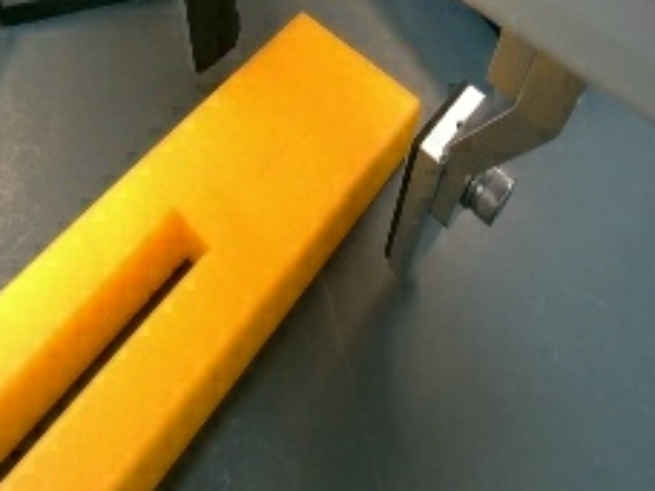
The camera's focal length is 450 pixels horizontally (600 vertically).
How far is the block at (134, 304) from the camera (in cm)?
11.1
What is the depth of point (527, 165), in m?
0.160
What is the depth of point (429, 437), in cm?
11.9
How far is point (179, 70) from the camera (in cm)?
17.9
